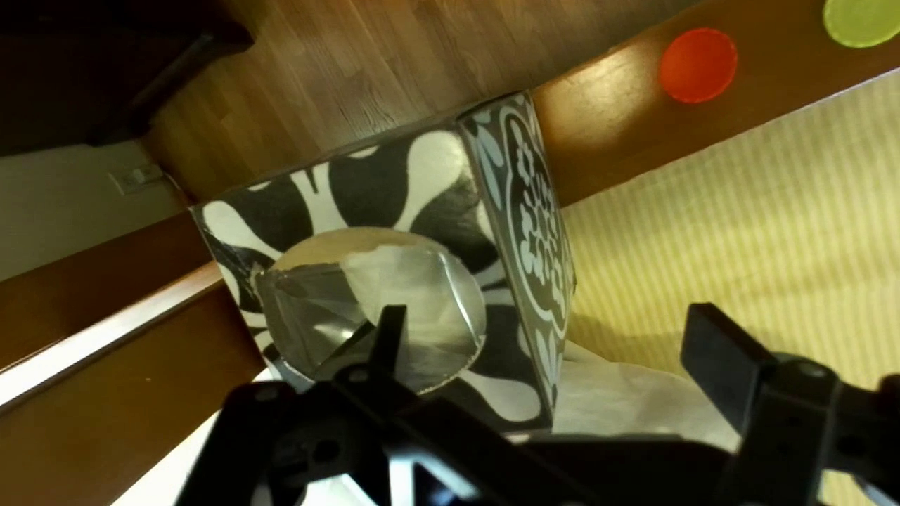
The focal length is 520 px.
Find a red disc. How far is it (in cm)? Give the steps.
Pixel: (698, 65)
Edge pixels: (663, 54), (733, 77)
Span in pixels = √((733 - 663)² + (77 - 54)²) = 74 px
Actual span ≈ 3.2 cm
Depth = focal length · actual span / span in pixels = 520 · 3.2 / 74 = 22.5 cm
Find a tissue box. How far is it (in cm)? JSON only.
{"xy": [445, 181], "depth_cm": 15.5}
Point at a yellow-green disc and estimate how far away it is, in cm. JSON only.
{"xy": [863, 29], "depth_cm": 21.2}
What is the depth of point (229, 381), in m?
0.198
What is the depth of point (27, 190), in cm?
116.1
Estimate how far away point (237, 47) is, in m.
1.255
